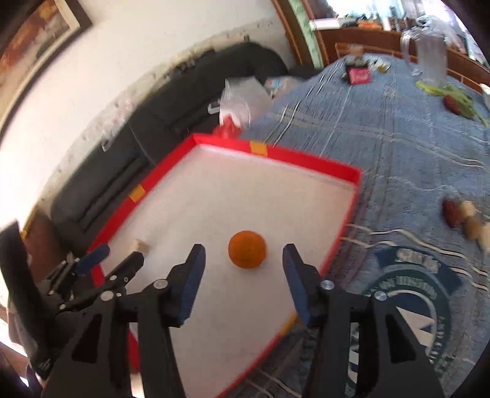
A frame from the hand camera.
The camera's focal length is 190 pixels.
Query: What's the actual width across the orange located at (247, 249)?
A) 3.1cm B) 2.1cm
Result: A
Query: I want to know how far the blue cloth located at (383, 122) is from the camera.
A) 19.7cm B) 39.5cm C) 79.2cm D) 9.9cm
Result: A
